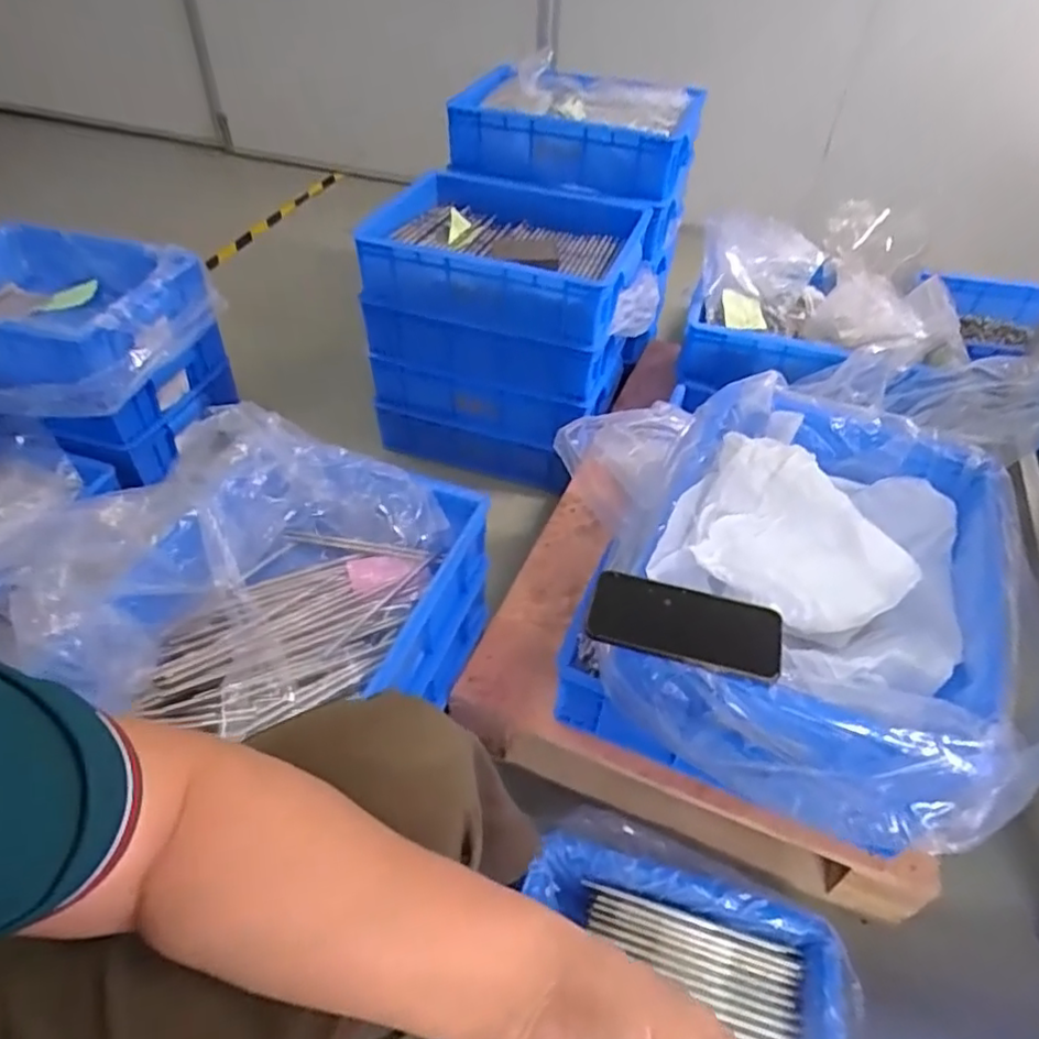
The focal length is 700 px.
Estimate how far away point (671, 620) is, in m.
0.596
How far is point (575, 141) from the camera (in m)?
1.127
